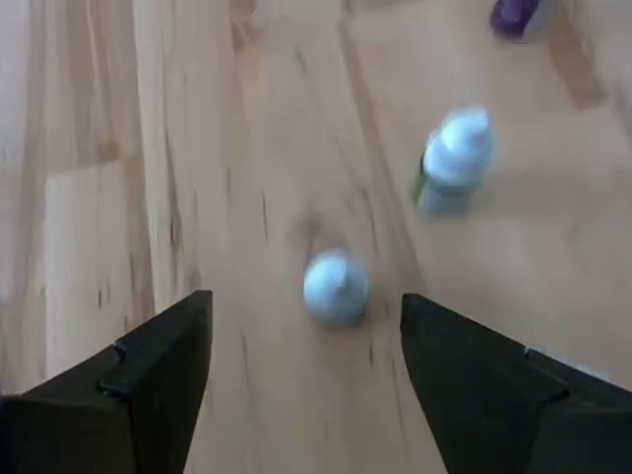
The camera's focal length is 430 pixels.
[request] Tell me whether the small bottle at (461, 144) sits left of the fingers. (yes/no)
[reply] no
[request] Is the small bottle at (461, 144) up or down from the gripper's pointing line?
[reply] Move up.
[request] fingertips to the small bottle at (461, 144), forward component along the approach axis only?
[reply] Close to 0.7 inches.
